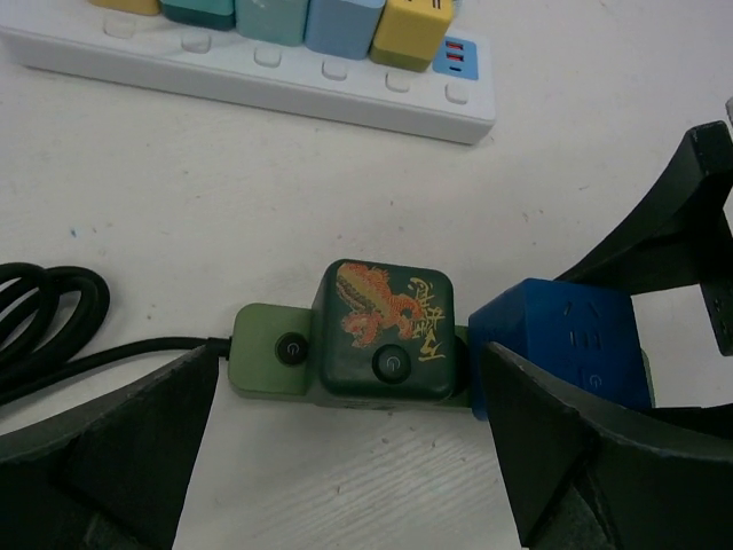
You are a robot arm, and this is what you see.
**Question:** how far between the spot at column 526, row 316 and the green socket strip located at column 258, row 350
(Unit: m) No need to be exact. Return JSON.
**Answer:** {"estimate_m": 0.13}

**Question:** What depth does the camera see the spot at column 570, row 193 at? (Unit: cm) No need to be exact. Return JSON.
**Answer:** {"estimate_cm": 34}

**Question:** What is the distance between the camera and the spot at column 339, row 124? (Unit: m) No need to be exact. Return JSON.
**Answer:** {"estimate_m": 0.31}

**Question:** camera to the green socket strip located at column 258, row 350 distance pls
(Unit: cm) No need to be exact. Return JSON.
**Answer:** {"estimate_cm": 22}

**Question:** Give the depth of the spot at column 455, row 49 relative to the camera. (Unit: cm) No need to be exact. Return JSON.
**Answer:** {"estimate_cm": 31}

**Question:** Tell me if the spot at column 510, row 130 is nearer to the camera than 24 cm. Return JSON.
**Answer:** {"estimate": false}

